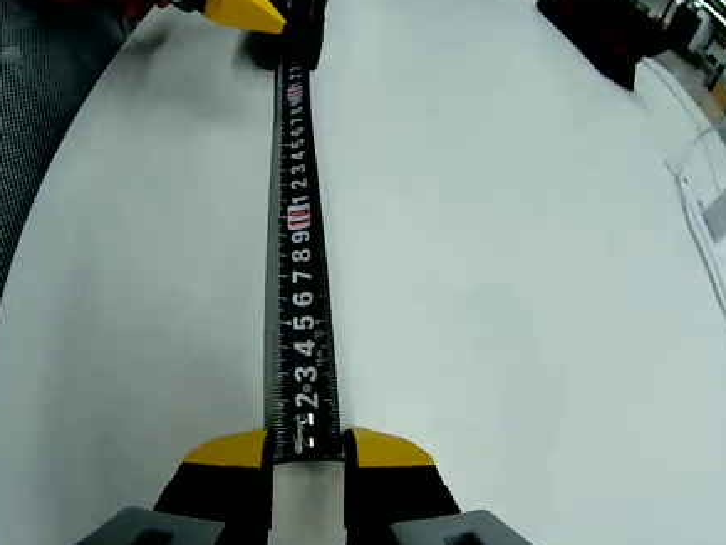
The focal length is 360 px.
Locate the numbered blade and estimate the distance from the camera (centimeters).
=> (302, 264), 14.4 cm
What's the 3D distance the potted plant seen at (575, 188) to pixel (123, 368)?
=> I can't find the potted plant in this picture.
